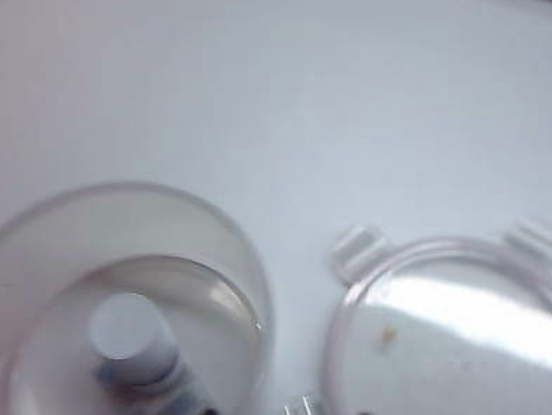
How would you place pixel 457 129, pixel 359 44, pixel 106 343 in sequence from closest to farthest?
pixel 106 343 < pixel 457 129 < pixel 359 44

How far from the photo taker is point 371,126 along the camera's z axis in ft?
1.43

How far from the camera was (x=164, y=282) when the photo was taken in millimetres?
394

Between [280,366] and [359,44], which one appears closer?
[280,366]

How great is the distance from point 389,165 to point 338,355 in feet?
0.44

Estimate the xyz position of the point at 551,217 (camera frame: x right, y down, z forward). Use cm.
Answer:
(17.6, 0.7, 39.3)

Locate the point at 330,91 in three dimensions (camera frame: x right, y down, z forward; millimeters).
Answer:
(39, -84, 453)

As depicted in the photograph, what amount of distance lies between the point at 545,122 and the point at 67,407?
348mm

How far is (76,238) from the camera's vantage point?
1.242 feet

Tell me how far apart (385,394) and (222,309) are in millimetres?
105

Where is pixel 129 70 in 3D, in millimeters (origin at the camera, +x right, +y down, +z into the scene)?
(-107, -101, 475)

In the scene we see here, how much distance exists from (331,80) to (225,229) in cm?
13.8

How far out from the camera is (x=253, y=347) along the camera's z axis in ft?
1.22

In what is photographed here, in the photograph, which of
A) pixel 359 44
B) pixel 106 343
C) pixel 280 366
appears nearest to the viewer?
pixel 106 343

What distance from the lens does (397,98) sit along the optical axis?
44.6cm

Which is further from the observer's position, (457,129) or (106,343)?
(457,129)

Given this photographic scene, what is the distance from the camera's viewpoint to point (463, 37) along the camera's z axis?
470mm

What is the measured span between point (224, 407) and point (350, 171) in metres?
0.17

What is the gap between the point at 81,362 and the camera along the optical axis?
37.5cm

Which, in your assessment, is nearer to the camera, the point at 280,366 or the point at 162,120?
the point at 280,366

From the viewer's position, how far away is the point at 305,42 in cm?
47.7

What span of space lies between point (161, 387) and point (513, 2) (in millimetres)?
381

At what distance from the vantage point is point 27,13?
51.0cm
